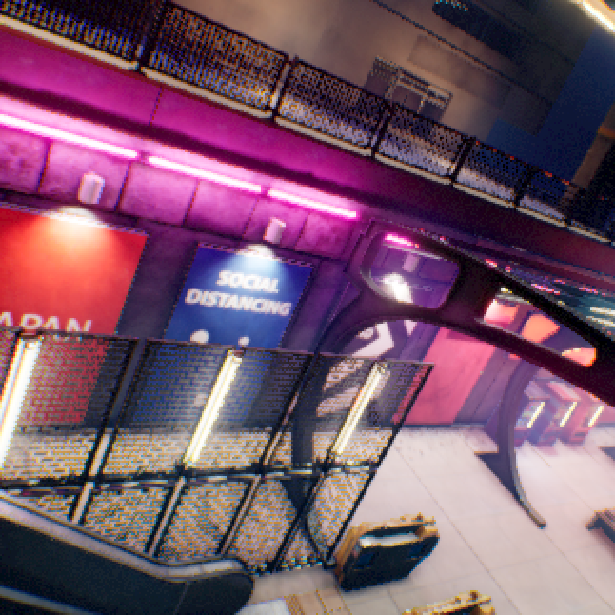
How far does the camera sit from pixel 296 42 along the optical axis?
31707 mm

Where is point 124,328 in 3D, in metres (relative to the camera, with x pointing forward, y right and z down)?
(12.52, -3.41, 0.36)

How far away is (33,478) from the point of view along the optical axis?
27.4 ft

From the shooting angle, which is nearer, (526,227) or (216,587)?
(216,587)

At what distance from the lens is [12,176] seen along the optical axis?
1015 centimetres

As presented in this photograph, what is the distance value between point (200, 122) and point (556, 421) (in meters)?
15.8

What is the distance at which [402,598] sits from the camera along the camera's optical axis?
12.3m

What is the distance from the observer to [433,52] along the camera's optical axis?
35.4 m

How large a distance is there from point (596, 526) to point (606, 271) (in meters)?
7.82

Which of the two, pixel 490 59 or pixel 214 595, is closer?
pixel 214 595

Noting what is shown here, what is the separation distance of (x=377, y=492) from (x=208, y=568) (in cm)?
599

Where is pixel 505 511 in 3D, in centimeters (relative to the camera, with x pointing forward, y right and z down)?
(1624, 548, 552)

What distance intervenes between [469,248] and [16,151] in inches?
360

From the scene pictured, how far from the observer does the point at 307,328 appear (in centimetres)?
1444

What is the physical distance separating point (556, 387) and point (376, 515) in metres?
9.29

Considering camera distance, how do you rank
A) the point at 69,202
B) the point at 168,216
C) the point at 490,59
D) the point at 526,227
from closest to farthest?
the point at 69,202 < the point at 168,216 < the point at 526,227 < the point at 490,59

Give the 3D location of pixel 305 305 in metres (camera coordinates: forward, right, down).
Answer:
(14.05, 0.06, -0.08)

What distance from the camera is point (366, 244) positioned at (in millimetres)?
12580

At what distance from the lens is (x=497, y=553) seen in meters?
14.6

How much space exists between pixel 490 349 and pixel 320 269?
692 centimetres

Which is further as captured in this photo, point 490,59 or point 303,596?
point 490,59

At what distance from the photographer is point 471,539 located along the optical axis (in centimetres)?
1469

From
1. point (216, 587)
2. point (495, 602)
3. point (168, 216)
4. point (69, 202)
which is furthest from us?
point (495, 602)
